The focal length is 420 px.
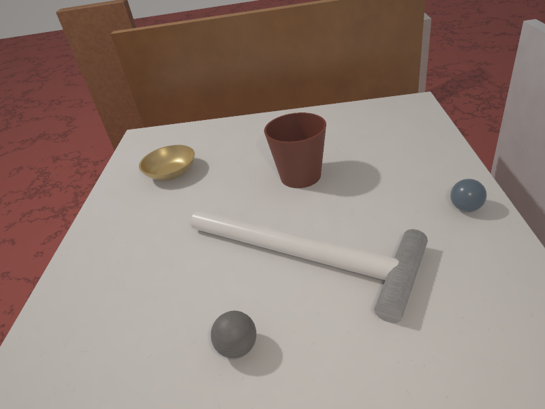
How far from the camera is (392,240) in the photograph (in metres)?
0.491

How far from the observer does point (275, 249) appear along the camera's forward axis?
0.492 metres

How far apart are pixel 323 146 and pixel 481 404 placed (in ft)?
1.152

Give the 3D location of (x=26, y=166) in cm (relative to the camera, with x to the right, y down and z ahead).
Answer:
(-126.9, -19.5, 217.2)

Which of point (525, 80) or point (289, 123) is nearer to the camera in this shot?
point (289, 123)

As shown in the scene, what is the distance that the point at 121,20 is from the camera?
1.730 m

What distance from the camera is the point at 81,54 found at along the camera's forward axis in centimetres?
181.5

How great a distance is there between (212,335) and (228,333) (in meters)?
0.018

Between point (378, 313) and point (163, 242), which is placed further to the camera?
point (163, 242)

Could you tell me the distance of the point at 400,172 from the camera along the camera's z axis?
59.4cm

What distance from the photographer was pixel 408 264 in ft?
1.395

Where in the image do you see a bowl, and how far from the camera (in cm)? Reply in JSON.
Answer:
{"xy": [167, 162], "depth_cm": 69.7}

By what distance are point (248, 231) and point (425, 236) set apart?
0.657ft

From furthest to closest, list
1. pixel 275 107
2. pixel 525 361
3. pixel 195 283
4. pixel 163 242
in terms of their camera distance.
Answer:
pixel 275 107
pixel 163 242
pixel 195 283
pixel 525 361

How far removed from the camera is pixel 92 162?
210.8 centimetres

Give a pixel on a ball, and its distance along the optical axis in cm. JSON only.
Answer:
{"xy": [233, 334], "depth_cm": 37.3}

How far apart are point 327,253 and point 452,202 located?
0.174m

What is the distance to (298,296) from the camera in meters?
0.445

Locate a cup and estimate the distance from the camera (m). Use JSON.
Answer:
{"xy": [297, 155], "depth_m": 0.553}

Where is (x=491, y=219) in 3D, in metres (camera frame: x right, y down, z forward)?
(0.258, 0.018, 0.495)
